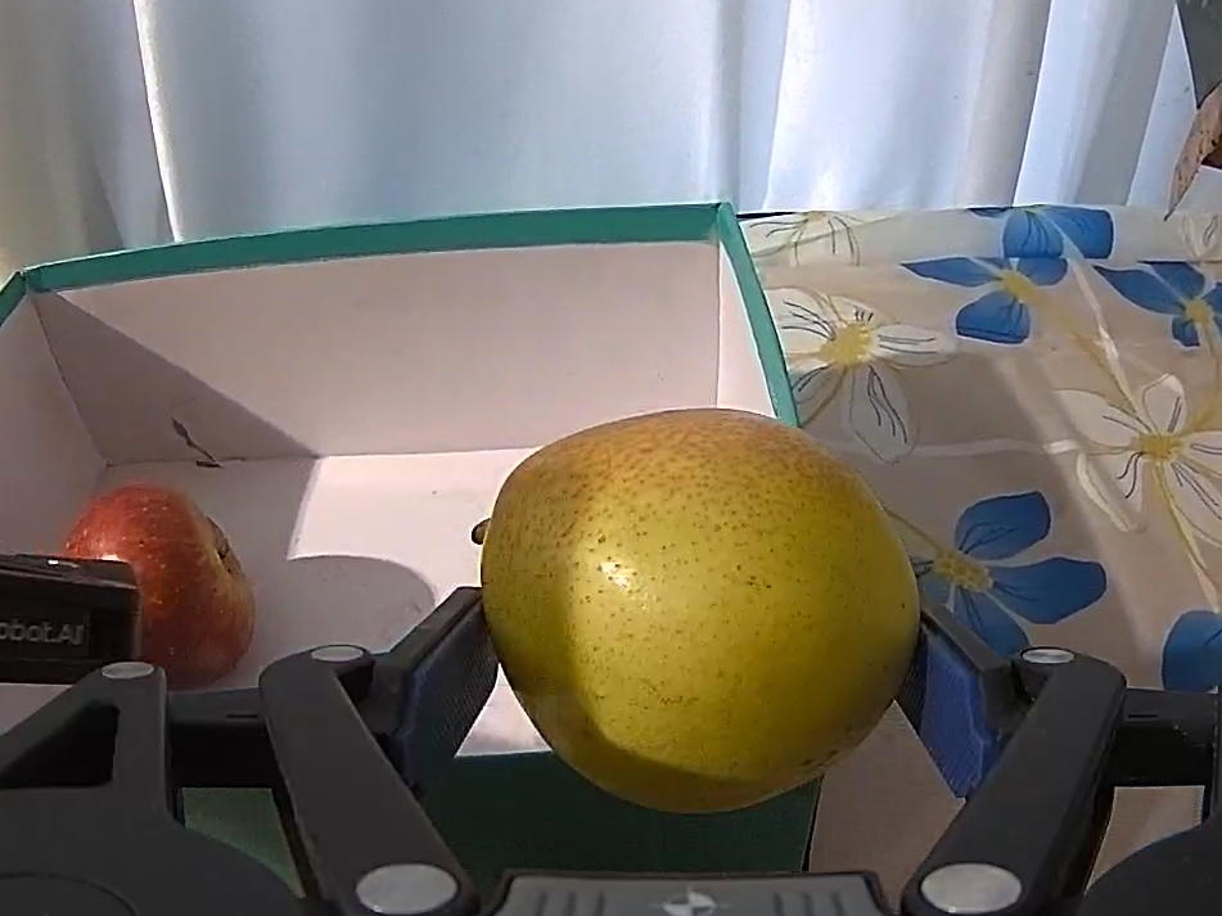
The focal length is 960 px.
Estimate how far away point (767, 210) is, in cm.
56.3
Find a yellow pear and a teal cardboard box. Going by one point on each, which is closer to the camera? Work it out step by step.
Yellow pear: pixel (703, 607), depth ≈ 10.6 cm
Teal cardboard box: pixel (346, 392), depth ≈ 36.1 cm
Compare the depths: 10.6 < 36.1
Closer: yellow pear
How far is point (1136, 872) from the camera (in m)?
0.054
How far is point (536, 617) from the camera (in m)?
0.114
